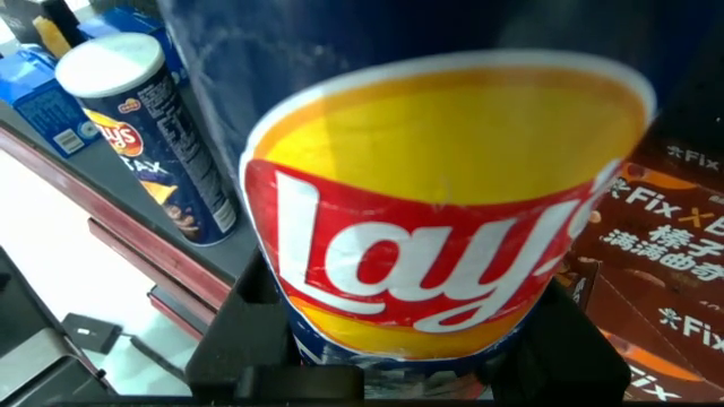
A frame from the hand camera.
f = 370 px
depth of the spot at pixel (148,163) - 12.1 inches
distance from camera to the spot at pixel (649,388) - 7.2 inches
camera distance difference the spot at pixel (110,360) vs the spot at pixel (706,384) - 39.1 inches
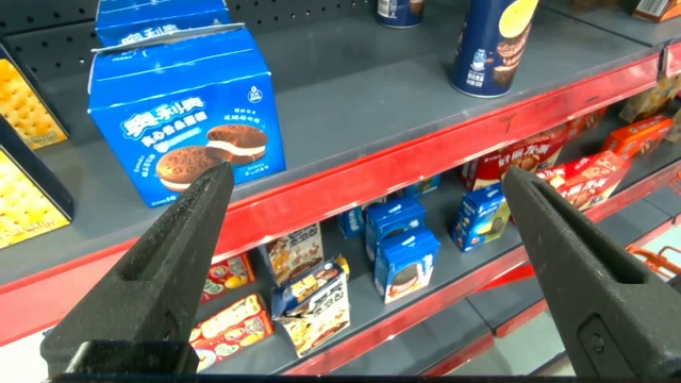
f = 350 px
depth of the blue biscuit box at (182,112) - 8.7 inches
distance from camera to the spot at pixel (391,293) - 24.1 inches
camera distance difference the spot at pixel (408,311) vs the spot at pixel (495,56) - 12.0 inches
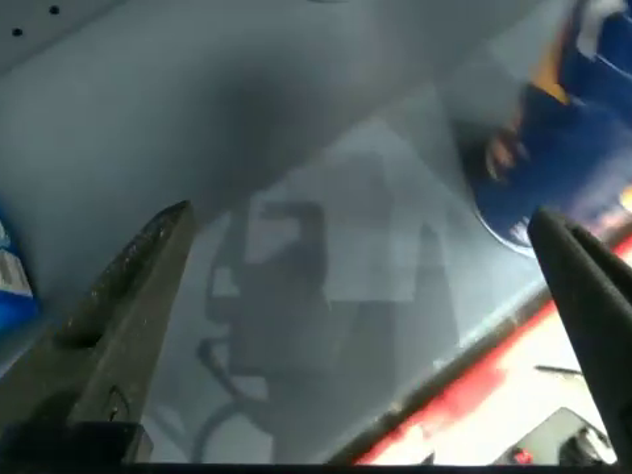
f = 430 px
depth of the can at (619,119) - 4.0 inches
distance from camera to the spot at pixel (29,137) - 9.9 inches
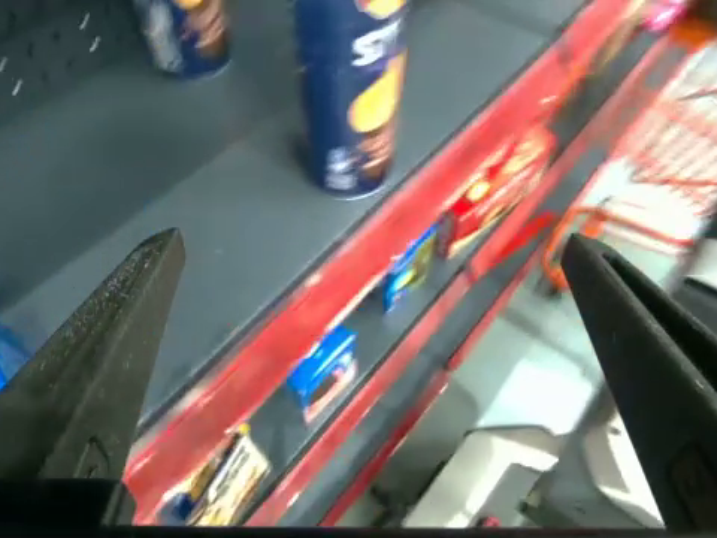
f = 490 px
depth of the spot at pixel (704,444) - 3.1 inches
distance from camera to the spot at pixel (227,384) - 11.2 inches
